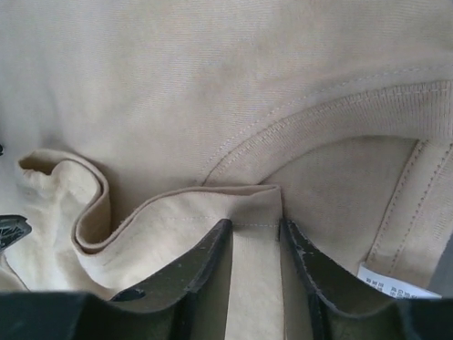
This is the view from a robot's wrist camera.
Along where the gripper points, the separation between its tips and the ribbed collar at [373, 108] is 0.5 inches.
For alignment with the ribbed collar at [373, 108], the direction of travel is right.
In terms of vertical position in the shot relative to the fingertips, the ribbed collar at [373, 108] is further up.
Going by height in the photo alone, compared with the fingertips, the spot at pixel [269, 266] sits lower.
